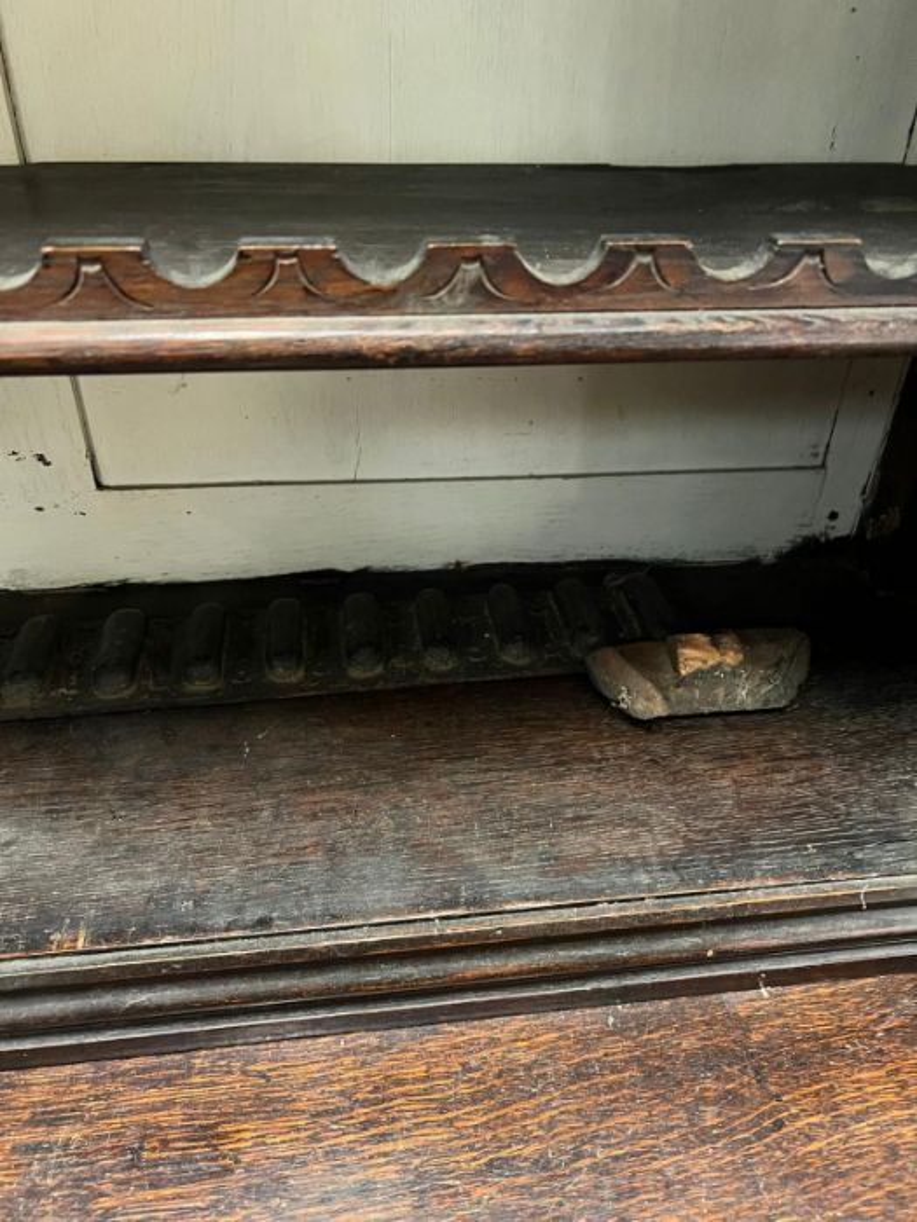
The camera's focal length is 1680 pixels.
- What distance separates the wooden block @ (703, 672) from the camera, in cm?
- Approximately 90 centimetres.
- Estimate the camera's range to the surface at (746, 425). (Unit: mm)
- That's 990 millimetres.
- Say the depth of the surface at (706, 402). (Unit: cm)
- The depth is 98 centimetres.
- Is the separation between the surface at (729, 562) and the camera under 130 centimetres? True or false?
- True.
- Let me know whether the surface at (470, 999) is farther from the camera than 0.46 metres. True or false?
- True.
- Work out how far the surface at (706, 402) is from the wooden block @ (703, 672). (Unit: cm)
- Roughly 17 centimetres.
